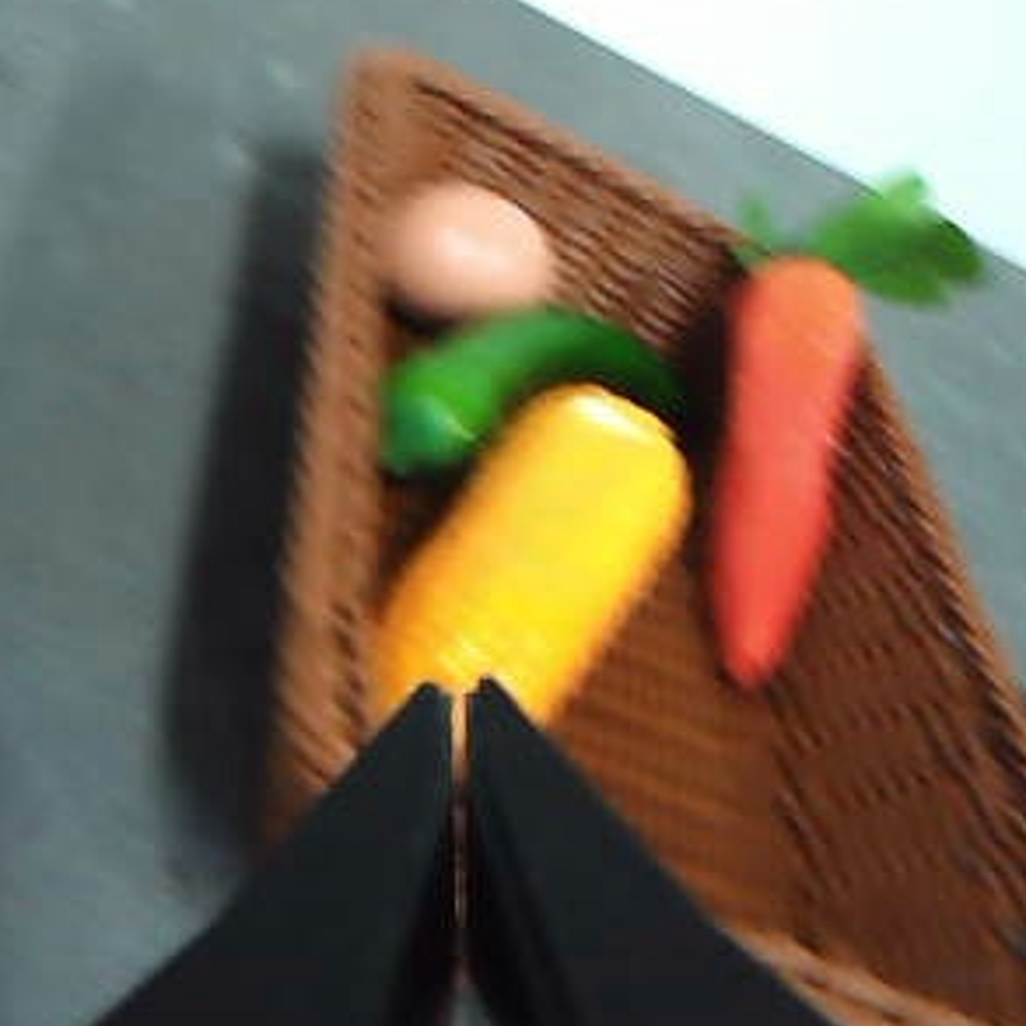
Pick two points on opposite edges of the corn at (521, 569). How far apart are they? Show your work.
True span ≈ 4.5 cm
Edge pixels: (449, 517), (614, 635)
Apparent span = √((614 - 449)² + (635 - 517)²) = 203 px
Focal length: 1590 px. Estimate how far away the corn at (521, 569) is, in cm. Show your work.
Distance = focal length × true span / apparent span = 1590 × 4.5 / 203 = 35.2 cm
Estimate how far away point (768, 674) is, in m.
0.431
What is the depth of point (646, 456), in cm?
38.5
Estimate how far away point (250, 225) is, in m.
0.486
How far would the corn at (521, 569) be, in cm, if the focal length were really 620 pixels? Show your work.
Distance = focal length × true span / apparent span = 620 × 4.5 / 203 = 13.7 cm
